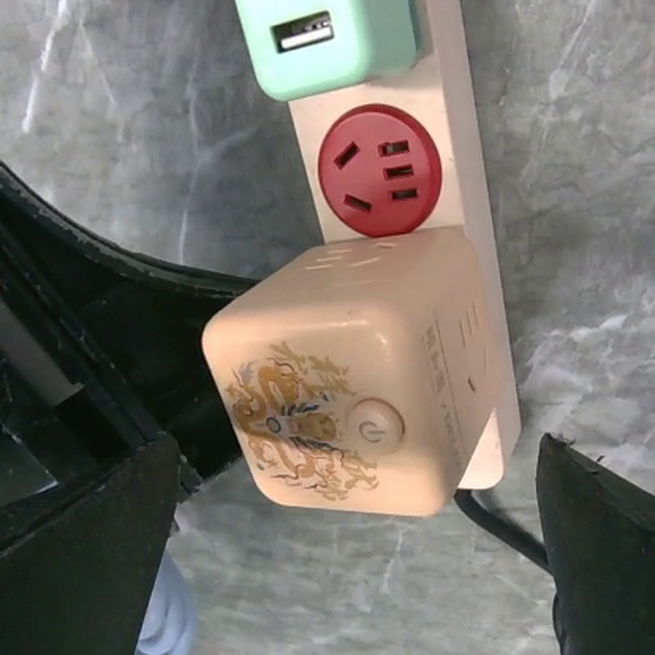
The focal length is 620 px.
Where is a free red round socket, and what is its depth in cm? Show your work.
Location: (374, 166)
Opposite edges: (318, 170), (440, 170)
Apparent size = 440 - 318 = 122 px
Actual size ≈ 3.6 cm
Depth = focal length × actual size / apparent size = 620 × 3.6 / 122 = 18.3 cm
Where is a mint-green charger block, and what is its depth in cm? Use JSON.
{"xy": [328, 41], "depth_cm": 11.5}
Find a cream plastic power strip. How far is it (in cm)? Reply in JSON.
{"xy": [478, 222], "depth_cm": 18.5}
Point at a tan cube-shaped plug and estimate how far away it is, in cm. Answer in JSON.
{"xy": [356, 374], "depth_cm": 13.3}
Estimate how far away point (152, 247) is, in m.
0.257
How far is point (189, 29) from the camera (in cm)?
20.5
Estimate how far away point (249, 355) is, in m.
0.140
